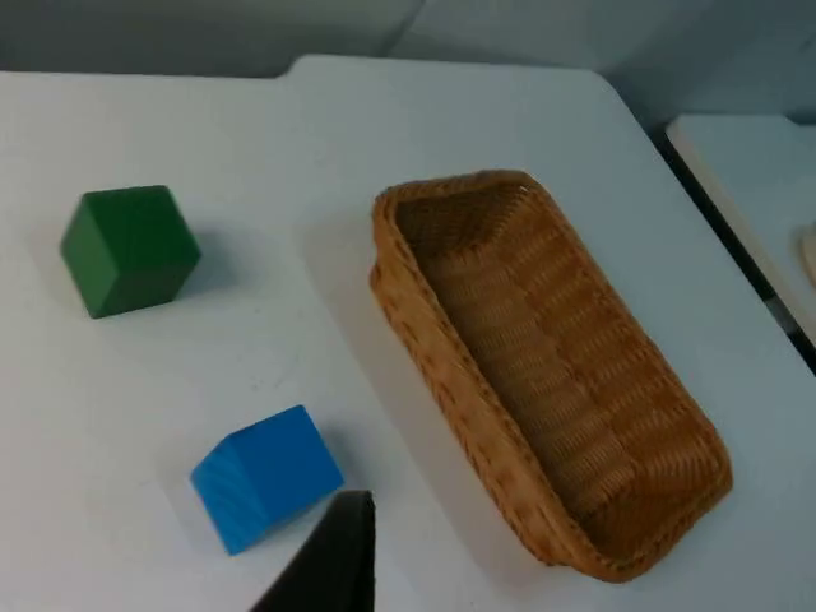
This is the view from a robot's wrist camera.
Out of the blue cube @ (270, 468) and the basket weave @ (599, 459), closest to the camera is the blue cube.
